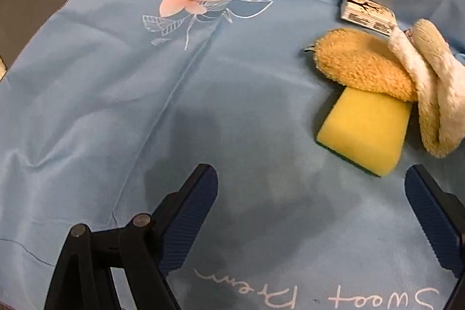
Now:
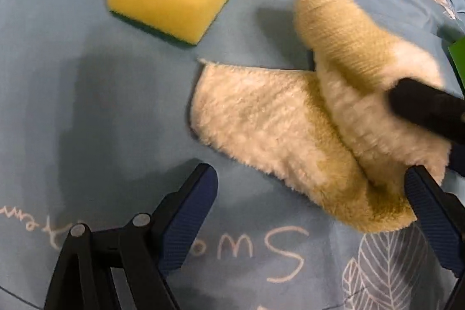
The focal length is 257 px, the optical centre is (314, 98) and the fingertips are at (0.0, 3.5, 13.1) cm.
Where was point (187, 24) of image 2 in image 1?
[381, 166]
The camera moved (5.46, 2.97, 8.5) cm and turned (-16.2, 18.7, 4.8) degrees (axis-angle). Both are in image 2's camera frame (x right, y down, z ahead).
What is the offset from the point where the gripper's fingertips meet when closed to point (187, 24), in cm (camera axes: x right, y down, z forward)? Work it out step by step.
Same point in image 1: (381, 166)
Lens distortion: too large to triangulate
Estimated depth ≈ 11.2 cm
Right of the camera ≈ -6.2 cm
Down from the camera ≈ -3.6 cm
Offset = (right, down, depth) − fingertips = (-6.2, -3.6, 11.2) − (0.0, 3.5, 13.1) = (-6.2, -7.1, -1.9) cm
Would the fingertips close on that exact spot? no
